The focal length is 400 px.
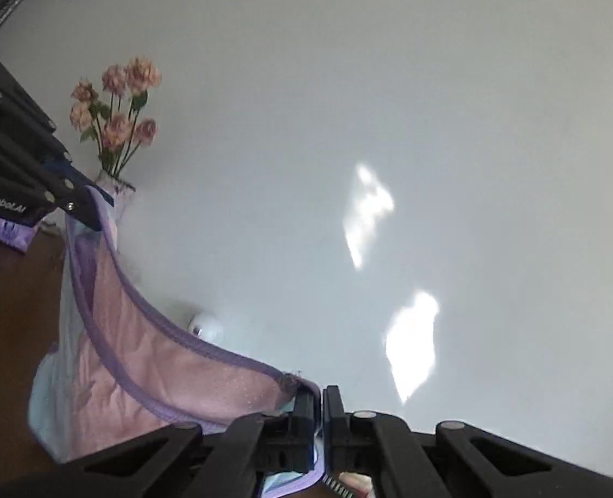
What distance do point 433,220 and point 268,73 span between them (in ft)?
2.078

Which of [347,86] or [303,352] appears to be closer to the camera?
[303,352]

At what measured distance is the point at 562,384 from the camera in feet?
2.319

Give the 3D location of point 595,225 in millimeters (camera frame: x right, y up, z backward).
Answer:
(660, 77, -758)

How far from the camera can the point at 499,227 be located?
2.706ft

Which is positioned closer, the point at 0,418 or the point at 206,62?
the point at 0,418

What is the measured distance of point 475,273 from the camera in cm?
81.8

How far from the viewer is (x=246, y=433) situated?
0.274 feet

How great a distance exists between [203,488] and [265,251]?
0.913m

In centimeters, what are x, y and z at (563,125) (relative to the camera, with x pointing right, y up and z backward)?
(62.9, 32.9, -82.8)

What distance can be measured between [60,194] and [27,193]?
0.027 m

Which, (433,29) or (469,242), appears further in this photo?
(433,29)

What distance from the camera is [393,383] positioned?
0.816 meters

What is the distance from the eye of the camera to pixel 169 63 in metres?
1.232

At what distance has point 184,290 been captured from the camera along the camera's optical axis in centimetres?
101.0

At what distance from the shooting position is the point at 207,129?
1.107 metres

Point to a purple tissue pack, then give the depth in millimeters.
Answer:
(11, 232), 757 millimeters

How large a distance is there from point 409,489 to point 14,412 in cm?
52.6

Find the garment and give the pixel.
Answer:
(128, 373)
